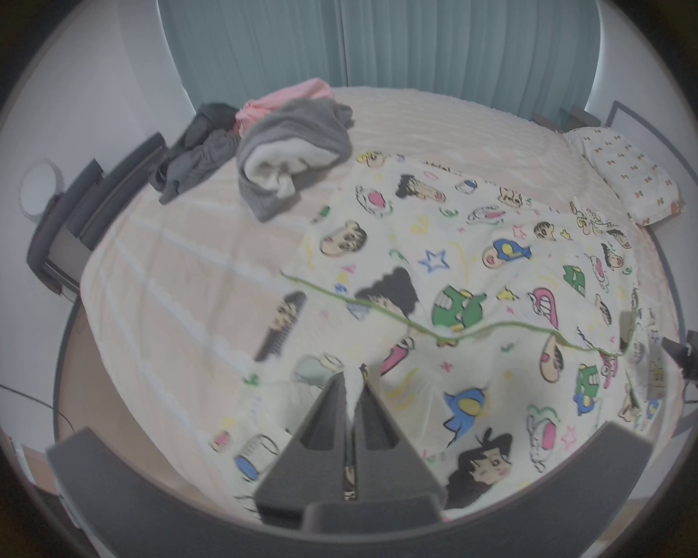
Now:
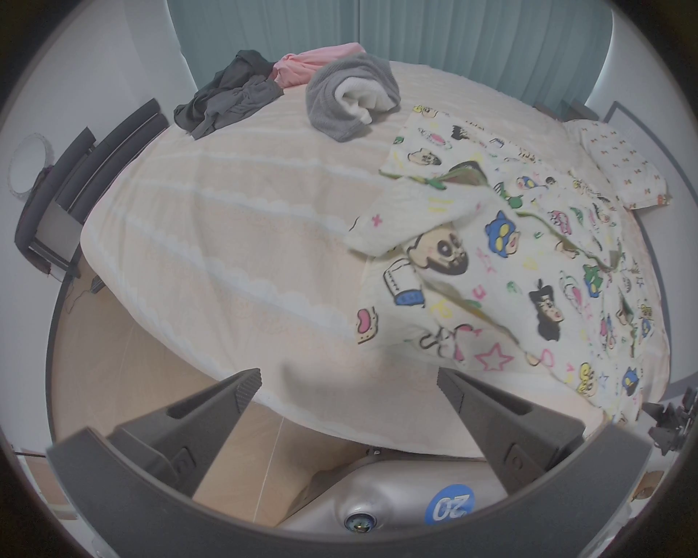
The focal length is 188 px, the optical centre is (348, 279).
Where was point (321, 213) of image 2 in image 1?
[212, 333]
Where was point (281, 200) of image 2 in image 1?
[189, 310]
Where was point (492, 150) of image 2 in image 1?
[452, 203]
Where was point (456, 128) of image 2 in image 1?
[404, 178]
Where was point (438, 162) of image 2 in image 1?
[362, 245]
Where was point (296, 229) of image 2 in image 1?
[192, 349]
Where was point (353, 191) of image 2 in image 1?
[245, 304]
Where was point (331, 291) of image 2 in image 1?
[209, 419]
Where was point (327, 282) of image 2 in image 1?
[206, 410]
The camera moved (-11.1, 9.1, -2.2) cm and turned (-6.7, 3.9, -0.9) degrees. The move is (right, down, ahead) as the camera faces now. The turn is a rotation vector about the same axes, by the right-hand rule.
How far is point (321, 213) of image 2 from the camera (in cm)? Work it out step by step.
Match in image 1: (212, 333)
Lens distortion: too large to triangulate
Depth by eye ≈ 16.5 cm
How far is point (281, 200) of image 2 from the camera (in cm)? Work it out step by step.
Match in image 1: (189, 310)
Lens distortion: too large to triangulate
Depth by eye ≈ 17.4 cm
